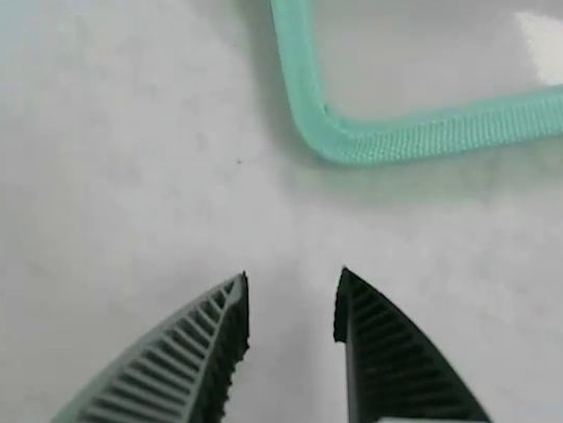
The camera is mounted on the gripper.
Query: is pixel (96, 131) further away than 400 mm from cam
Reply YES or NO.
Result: NO
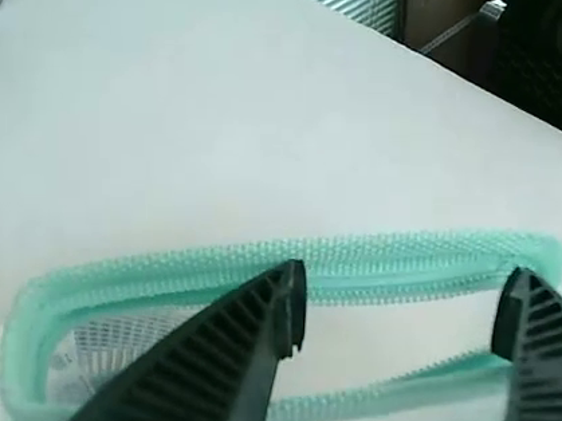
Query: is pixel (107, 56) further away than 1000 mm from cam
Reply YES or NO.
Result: NO
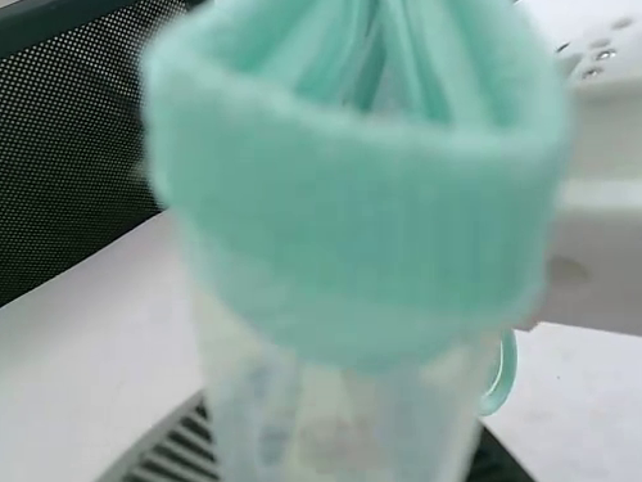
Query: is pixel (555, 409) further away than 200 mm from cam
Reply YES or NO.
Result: YES
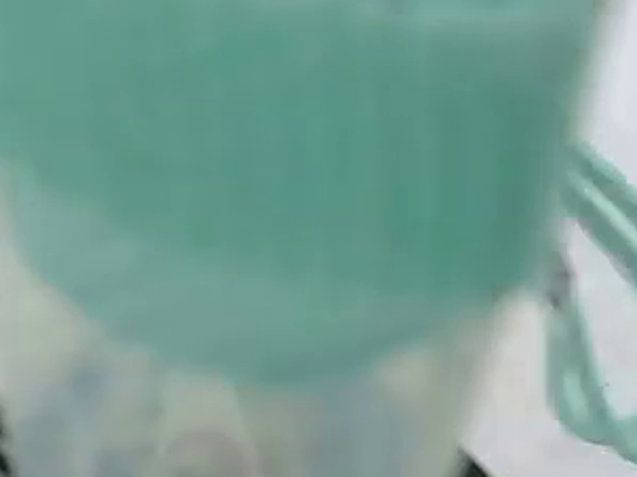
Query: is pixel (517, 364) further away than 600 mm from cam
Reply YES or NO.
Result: NO
